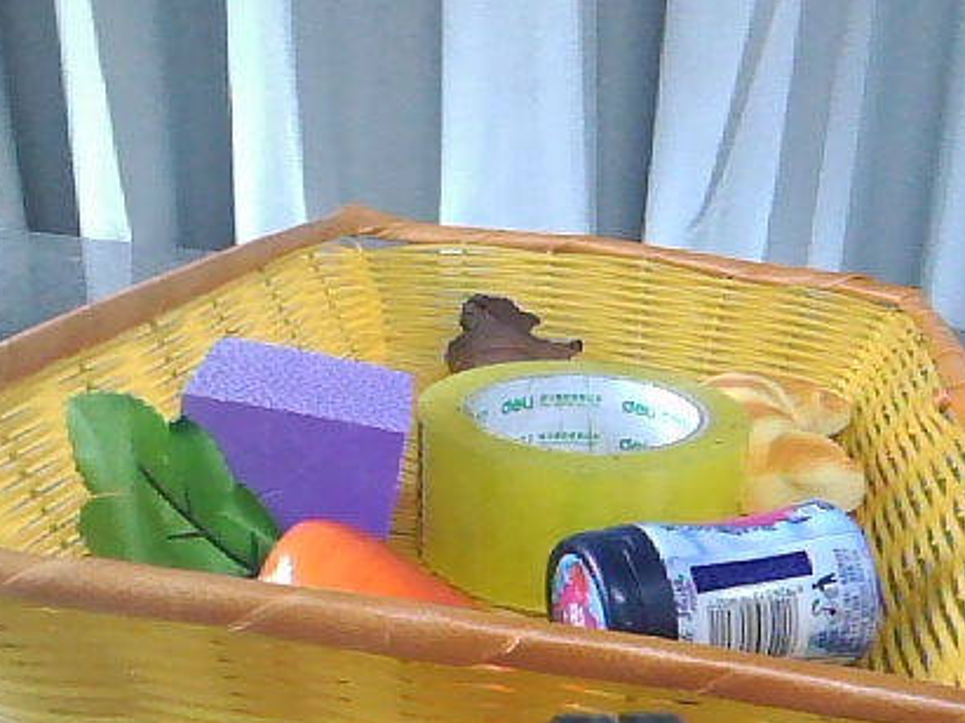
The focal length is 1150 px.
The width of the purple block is 5 cm.
